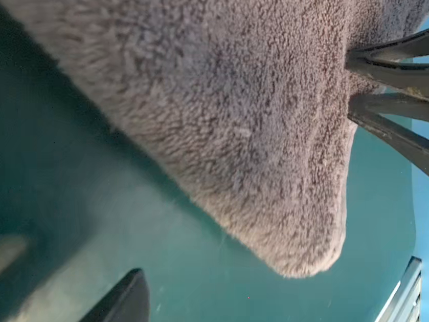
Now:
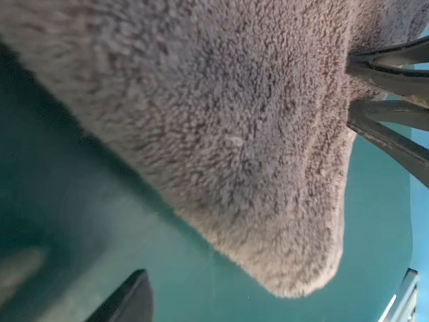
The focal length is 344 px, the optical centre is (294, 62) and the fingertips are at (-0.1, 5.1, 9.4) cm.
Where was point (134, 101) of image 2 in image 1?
[156, 99]
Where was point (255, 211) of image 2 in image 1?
[263, 196]
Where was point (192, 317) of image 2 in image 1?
[203, 299]
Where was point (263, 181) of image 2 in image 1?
[269, 170]
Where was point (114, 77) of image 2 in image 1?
[140, 78]
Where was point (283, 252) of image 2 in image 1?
[289, 235]
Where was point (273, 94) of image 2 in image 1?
[276, 90]
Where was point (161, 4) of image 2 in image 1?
[177, 13]
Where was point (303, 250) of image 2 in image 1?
[308, 233]
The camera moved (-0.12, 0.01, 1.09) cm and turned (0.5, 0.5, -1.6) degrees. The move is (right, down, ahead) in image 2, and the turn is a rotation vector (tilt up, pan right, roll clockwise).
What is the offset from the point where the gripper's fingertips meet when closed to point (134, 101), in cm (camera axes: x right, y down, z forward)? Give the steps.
Same point in image 1: (156, 99)
Lens distortion: small, but non-square pixels can throw off triangulation
Depth ≈ 8.4 cm
Right of the camera = (x − centre x) × depth ÷ focal length = (134 − 294) × 8.4 ÷ 344 = -3.9 cm
Down from the camera = (y − centre y) × depth ÷ focal length = (101 − 62) × 8.4 ÷ 344 = 1.0 cm
From the fingertips = (right, down, depth) − fingertips = (-3.9, 1.0, 8.4) − (-0.1, 5.1, 9.4) = (-3.8, -4.1, -1.0) cm
Between the fingers? no
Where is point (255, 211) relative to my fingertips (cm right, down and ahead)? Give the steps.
Same point in image 1: (263, 196)
Lens distortion: small
Without the rotation = (263, 196) rotated by (-0.5, -0.5, 1.6) degrees = (256, 199)
Shift in y = 199 − 211 = -12 px
Pixels from centre = 199 − 62 = 137 px
Depth = (focal length × move down − pixels from centre × move ahead) ÷ shift = (344 × 0.01 − 137 × 1.09) ÷ (-12) = (3.44 − 149.33) ÷ (-12) = -145.89 ÷ (-12) = 12.2 cm
Right of the camera ≈ -1.4 cm
Down from the camera ≈ 4.9 cm
From the fingertips = (right, down, depth) − fingertips = (-1.4, 4.9, 12.2) − (-0.1, 5.1, 9.4) = (-1.3, -0.2, 2.8) cm
Between the fingers? no
